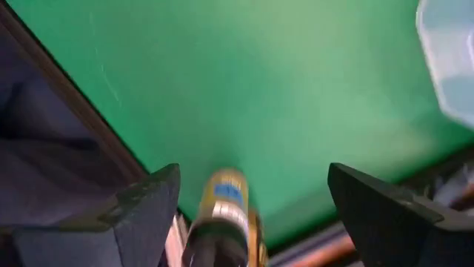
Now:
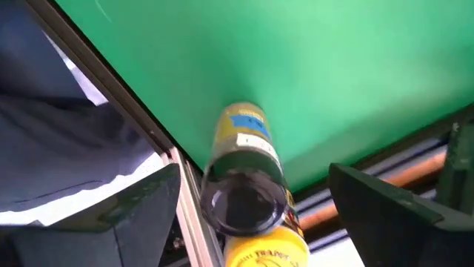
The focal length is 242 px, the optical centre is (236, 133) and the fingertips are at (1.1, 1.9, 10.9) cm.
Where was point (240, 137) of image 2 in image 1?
[216, 206]
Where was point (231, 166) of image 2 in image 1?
[205, 235]
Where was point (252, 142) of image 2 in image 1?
[225, 209]
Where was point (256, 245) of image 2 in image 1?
out of view
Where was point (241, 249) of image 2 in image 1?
out of view
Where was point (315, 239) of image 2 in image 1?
out of view
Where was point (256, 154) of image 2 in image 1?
[227, 225]
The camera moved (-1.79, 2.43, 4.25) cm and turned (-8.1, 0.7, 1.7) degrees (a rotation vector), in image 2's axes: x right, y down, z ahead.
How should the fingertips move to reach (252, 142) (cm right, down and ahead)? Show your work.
In image 1: (225, 209)
Lens distortion: small
Corrected for the turn = (225, 209) rotated by (8.1, -0.7, -1.7) degrees = (224, 173)
Disparity in y = 173 - 142 = 31 px
Pixels from centre = 173 - 133 = 40 px
Depth = (focal length * move down - pixels from centre * move ahead) / disparity = (242 * 2.43 - 40 * 4.25) / 31 = (588.06 - 170) / 31 = 418.06 / 31 = 13.5 cm
Right of the camera = (x - centre x) * depth / focal length = (252 - 236) * 13.5 / 242 = 0.9 cm
Down from the camera = (y - centre y) * depth / focal length = (142 - 133) * 13.5 / 242 = 0.5 cm
Offset = (right, down, depth) - fingertips = (0.9, 0.5, 13.5) - (1.1, 1.9, 10.9) = (-0.2, -1.4, 2.6) cm
Would the fingertips close on that exact spot? no
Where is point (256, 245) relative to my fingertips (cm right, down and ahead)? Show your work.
In image 1: out of view, so can't triangulate
Estimated depth: about 12.8 cm
Right of the camera = (x - centre x) * depth / focal length = (256 - 236) * 12.8 / 242 = 1.1 cm
Down from the camera = (y - centre y) * depth / focal length = (245 - 133) * 12.8 / 242 = 5.9 cm
Offset = (right, down, depth) - fingertips = (1.1, 5.9, 12.8) - (1.1, 1.9, 10.9) = (0.0, 4.0, 1.9) cm
Would the fingertips close on that exact spot? no
